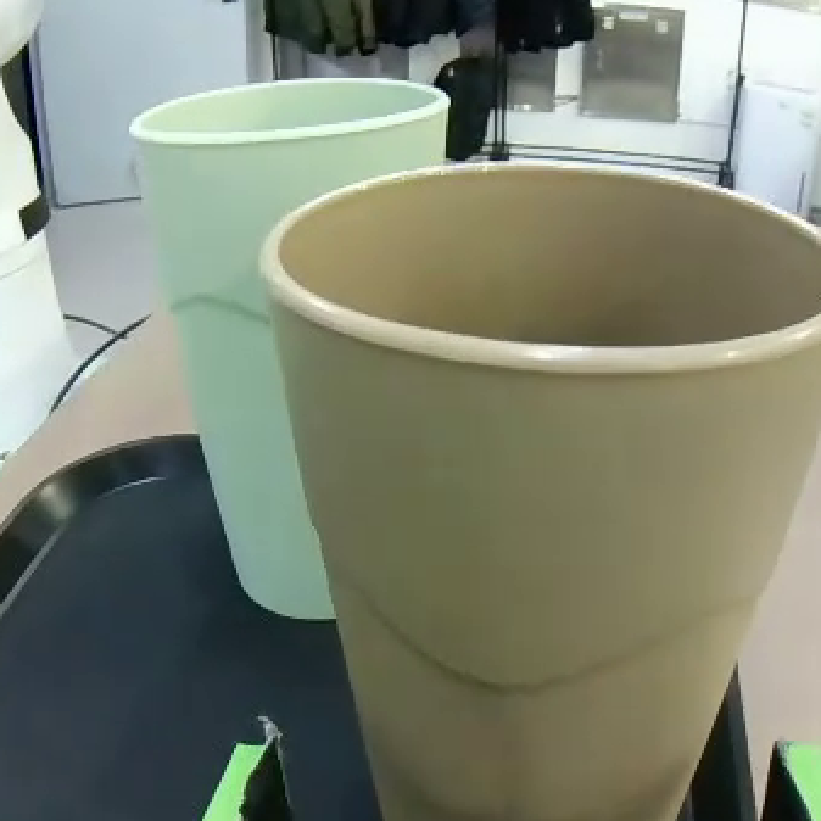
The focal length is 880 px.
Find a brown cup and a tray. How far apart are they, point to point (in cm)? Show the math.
Brown cup: at (561, 371), depth ≈ 8.8 cm
Tray: at (47, 741), depth ≈ 23.7 cm
Offset across the image ≈ 16.6 cm
Depth offset = 23.7 − 8.8 = 14.9 cm
Total distance = √(offset across the image² + depth offset²) = √(16.6² + 14.9²) = 22.3 cm
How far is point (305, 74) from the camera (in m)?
3.481
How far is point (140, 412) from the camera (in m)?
0.396
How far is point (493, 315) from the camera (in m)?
0.164
